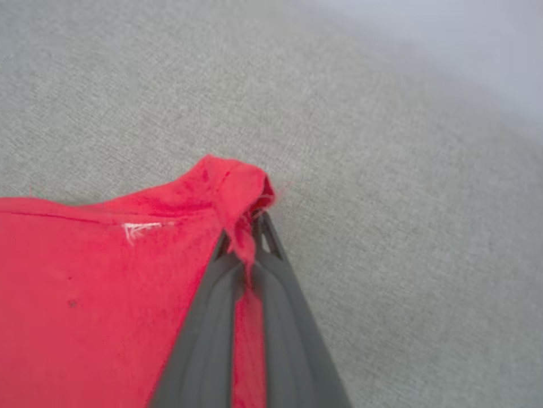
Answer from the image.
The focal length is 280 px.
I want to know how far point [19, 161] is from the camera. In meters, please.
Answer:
0.162 meters.
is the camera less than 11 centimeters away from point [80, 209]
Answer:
No.
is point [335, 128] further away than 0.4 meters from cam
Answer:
No.
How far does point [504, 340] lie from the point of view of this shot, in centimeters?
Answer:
18.6 centimeters.
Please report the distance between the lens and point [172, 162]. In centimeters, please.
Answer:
17.6 centimeters.
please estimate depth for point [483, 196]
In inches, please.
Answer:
8.3 inches.
